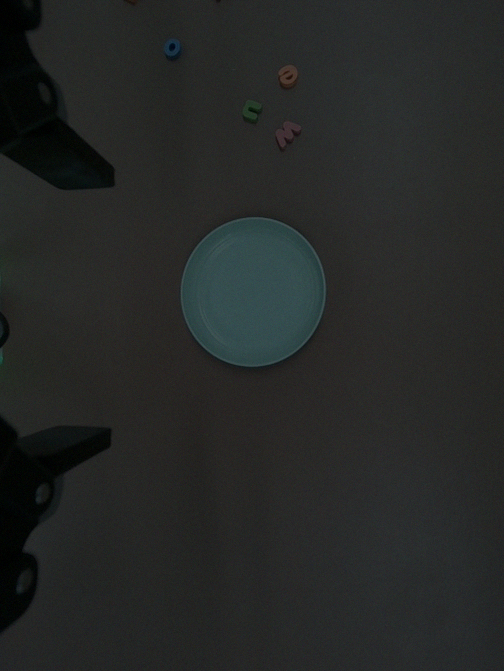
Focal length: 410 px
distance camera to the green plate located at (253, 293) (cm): 56.0
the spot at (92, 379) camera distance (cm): 62.1
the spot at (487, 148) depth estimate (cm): 49.6
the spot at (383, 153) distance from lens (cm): 52.3
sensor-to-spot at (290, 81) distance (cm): 54.2
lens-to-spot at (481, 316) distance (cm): 49.9
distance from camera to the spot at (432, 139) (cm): 51.0
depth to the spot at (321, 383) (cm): 54.4
